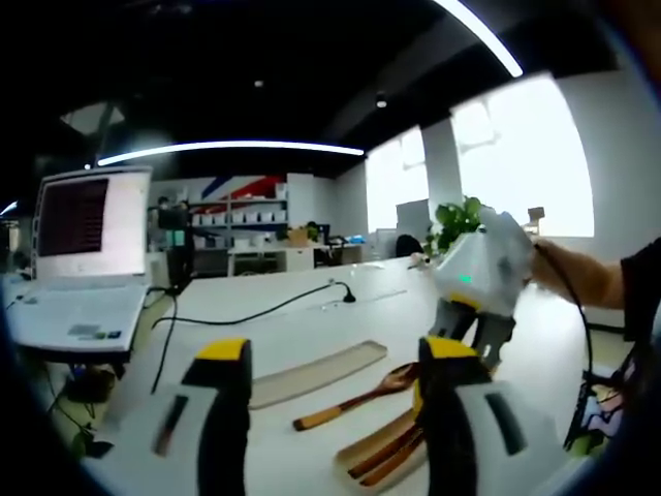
closer: the surface at <200, 243> or the surface at <285, 267> ... The surface at <285, 267>.
lens-to-surface at <283, 311> distance ... 0.5 m.
lens-to-surface at <448, 198> distance ... 2.7 m.
greater camera distance (the surface at <287, 187>, the surface at <319, 143>) ... The surface at <287, 187>.
3D distance between the surface at <283, 311> and the surface at <458, 382> ... 0.5 m.
the surface at <448, 198> distance from the surface at <285, 267> ... 2.5 m.
true distance the surface at <319, 143> to the surface at <200, 243> ... 3.4 m.
